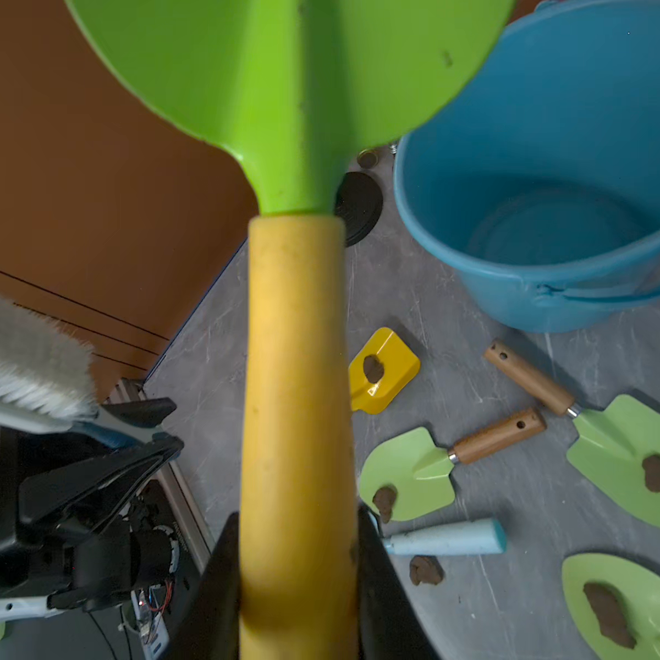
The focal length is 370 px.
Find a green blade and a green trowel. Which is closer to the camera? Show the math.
Green blade: at (293, 81), depth ≈ 7.1 cm
Green trowel: at (645, 461), depth ≈ 29.4 cm
Comparison: 7.1 < 29.4
Answer: green blade
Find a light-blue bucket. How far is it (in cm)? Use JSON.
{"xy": [579, 170], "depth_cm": 36.5}
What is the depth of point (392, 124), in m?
0.077
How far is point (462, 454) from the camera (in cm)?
34.9
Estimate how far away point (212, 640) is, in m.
0.061
